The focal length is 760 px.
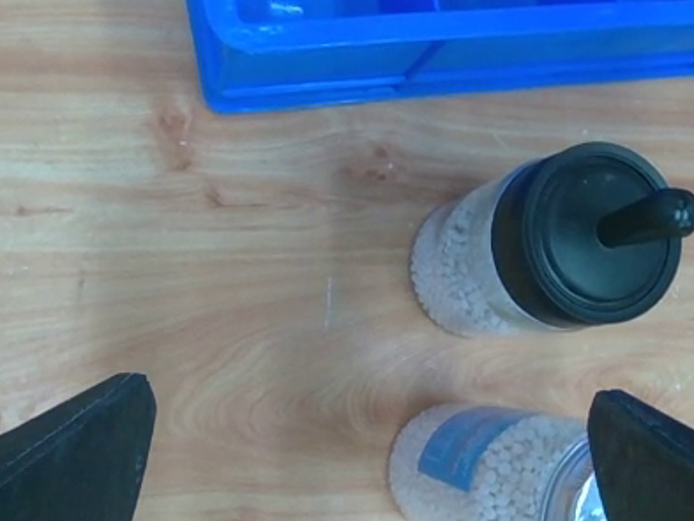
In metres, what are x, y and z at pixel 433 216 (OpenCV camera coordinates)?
(0.038, -0.019, 0.339)

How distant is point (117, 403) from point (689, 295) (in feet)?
1.095

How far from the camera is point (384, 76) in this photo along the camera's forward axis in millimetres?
327

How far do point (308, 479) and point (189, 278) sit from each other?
99 mm

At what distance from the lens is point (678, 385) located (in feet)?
1.236

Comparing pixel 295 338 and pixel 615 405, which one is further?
pixel 295 338

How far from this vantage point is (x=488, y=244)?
10.50 inches

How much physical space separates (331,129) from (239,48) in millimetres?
99

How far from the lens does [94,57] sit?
0.323 meters

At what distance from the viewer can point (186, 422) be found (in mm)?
314

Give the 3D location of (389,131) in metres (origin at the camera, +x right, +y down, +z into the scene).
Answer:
(0.020, -0.058, 0.353)

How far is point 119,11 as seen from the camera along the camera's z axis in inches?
12.91

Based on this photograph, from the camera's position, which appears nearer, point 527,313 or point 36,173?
point 527,313

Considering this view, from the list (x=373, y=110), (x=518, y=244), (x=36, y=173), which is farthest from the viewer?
(x=373, y=110)

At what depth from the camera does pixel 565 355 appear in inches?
14.29

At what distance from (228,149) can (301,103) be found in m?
0.037

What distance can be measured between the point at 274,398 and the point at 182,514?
0.198 ft

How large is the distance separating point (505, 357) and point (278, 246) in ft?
0.389

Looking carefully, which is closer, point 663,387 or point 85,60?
point 85,60

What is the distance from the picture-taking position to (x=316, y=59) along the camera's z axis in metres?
0.288

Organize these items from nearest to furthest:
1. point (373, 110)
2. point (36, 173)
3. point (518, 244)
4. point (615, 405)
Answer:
point (615, 405) → point (518, 244) → point (36, 173) → point (373, 110)

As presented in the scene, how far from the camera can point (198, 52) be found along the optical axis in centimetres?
32.3

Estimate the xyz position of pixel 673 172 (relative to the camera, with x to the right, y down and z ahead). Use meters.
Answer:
(0.169, -0.045, 0.391)
